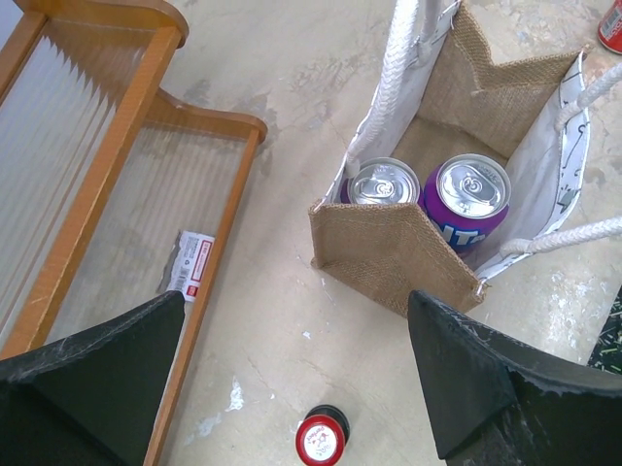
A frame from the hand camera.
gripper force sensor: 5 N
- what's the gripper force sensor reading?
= 5 N
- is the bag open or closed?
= open at the top
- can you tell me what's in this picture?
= a robot gripper's dark jaws are over a pale stone-like surface with an open bag holding two drink cans, a small item with a red top, a wooden-framed ribbed panel and a bit of another red can at the edge.
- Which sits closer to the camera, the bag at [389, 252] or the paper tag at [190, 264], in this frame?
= bag
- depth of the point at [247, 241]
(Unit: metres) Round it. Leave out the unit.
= 0.41
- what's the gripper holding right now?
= nothing, the jaws are empty
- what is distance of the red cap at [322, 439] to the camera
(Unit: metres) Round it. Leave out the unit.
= 0.27
